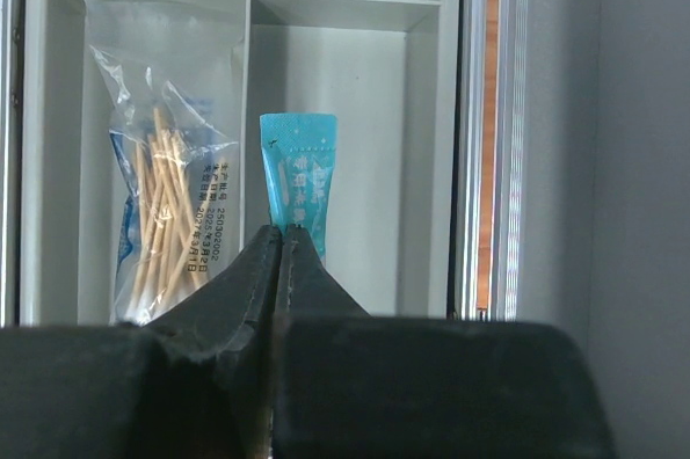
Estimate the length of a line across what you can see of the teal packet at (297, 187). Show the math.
Physical size: about 1.8 cm
Edge pixels: (267, 187), (329, 187)
Apparent size = 329 - 267 = 62 px
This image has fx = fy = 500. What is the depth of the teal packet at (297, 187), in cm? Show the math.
Distance = focal length * physical size / apparent size = 500 * 1.8 / 62 = 14.5 cm
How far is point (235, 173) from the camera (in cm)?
19.2
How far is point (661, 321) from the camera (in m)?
0.145
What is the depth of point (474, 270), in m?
0.165
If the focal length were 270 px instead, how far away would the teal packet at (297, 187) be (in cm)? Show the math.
Distance = focal length * physical size / apparent size = 270 * 1.8 / 62 = 7.8 cm
